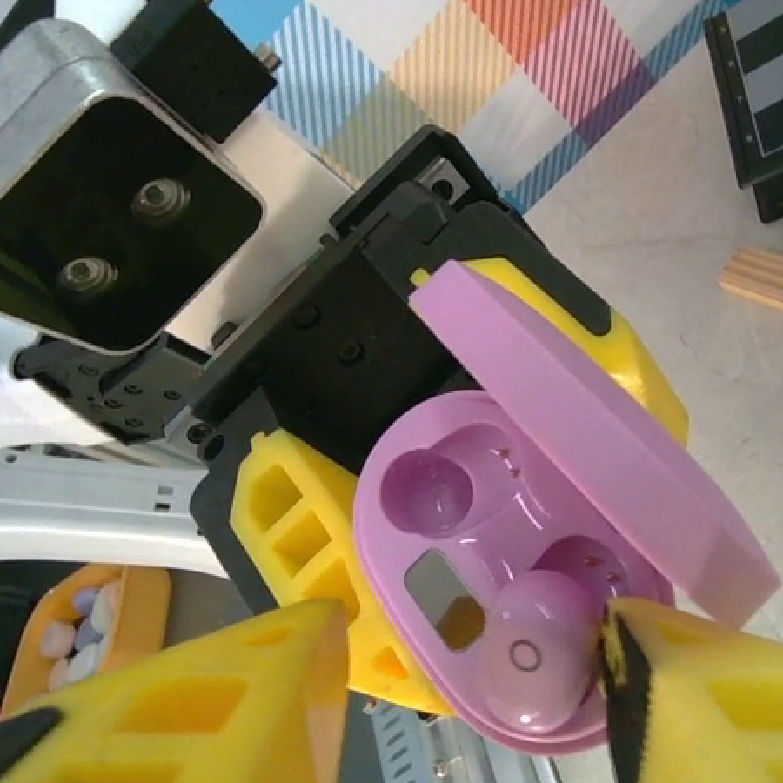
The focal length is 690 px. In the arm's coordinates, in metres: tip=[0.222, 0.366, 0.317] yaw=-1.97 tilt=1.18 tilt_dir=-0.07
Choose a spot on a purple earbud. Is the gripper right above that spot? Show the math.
Purple earbud: at (535, 662)
Spot straight below the gripper: (494, 640)
Offset right in the picture ~ 0.006 m
Offset up in the picture ~ -0.003 m
Picture right, in the arm's axes = (cos(yaw), sin(yaw)) = (cos(-1.97), sin(-1.97)) = (-0.389, -0.921)
Picture up, in the arm's axes = (-sin(yaw), cos(yaw)) = (0.921, -0.389)
Move = offset right * picture right + offset up * picture up = 0.006 * (-0.389, -0.921) + (-0.003) * (0.921, -0.389) = (-0.005, -0.004) m
Goal = tip + move = (0.222, 0.366) + (-0.005, -0.004) = (0.217, 0.362) m
Distance to move = sqrt((-0.005)**2 + (-0.004)**2) = 0.006 m
Lined up (within 0.02 m)? 0.006 < 0.02, so yes
